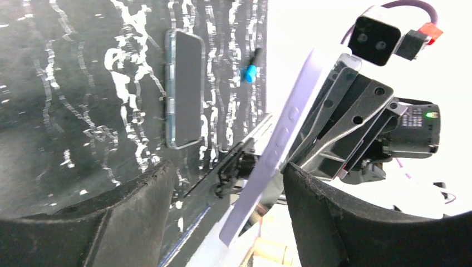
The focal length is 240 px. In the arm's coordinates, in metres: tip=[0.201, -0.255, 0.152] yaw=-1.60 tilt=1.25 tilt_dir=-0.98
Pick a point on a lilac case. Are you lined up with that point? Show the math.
Lilac case: at (323, 57)
Where the gripper would land, going straight down: (75, 139)
Offset right in the image: about 0.002 m
Offset up in the image: about 0.063 m
Image right, in the arm's axes = (cos(yaw), sin(yaw)) = (cos(-1.60), sin(-1.60)) = (-0.029, -1.000)
Image up, in the arm's axes = (-sin(yaw), cos(yaw)) = (1.000, -0.029)
Move = offset right * image right + offset up * image up = 0.002 * (-0.029, -1.000) + 0.063 * (1.000, -0.029) = (0.063, -0.004) m
New position = tip + move = (0.201, -0.255) + (0.063, -0.004) = (0.264, -0.259) m
Length of the move = sqrt(0.063^2 + (-0.004)^2) = 0.063 m
Lined up (within 0.02 m)? 0.063 >= 0.02, so no
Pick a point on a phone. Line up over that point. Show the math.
Phone: at (184, 44)
Where the gripper would land, going straight down: (75, 139)
Offset right in the image: about 0.153 m
Offset up in the image: about 0.083 m
Image right, in the arm's axes = (cos(yaw), sin(yaw)) = (cos(-1.60), sin(-1.60)) = (-0.029, -1.000)
Image up, in the arm's axes = (-sin(yaw), cos(yaw)) = (1.000, -0.029)
Move = offset right * image right + offset up * image up = 0.153 * (-0.029, -1.000) + 0.083 * (1.000, -0.029) = (0.079, -0.155) m
New position = tip + move = (0.201, -0.255) + (0.079, -0.155) = (0.280, -0.410) m
Length of the move = sqrt(0.079^2 + (-0.155)^2) = 0.174 m
Lined up to begin with (within 0.02 m)? 0.174 >= 0.02, so no
